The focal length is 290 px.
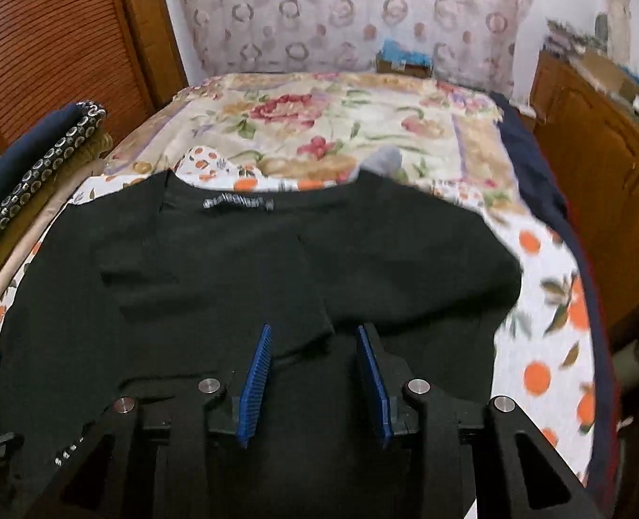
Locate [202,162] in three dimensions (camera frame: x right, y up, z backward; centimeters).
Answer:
(-24.8, 20.5, -56.4)

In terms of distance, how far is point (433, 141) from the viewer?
2.328 feet

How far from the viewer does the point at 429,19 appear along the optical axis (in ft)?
3.685

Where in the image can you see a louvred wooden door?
(42,40)

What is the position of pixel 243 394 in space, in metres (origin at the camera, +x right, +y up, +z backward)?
(-0.022, -0.039, -0.077)

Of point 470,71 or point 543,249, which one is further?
point 470,71

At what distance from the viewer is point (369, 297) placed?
147 mm

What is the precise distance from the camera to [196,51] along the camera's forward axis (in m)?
1.510

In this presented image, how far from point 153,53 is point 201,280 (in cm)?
189.3

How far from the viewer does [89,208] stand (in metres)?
0.227

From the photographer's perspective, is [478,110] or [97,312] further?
[478,110]

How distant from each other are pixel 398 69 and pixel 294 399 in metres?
1.613

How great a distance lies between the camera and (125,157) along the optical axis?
72.5 cm

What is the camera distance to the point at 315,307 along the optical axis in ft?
0.477

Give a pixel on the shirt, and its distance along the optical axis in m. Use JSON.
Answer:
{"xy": [221, 276], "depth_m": 0.171}

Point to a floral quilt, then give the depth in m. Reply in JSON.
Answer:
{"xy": [316, 125], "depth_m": 0.788}

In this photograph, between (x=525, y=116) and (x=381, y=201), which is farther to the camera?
(x=525, y=116)

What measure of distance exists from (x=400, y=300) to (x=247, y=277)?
3.39 inches

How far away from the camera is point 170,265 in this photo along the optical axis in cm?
17.9

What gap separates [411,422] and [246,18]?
6.613ft
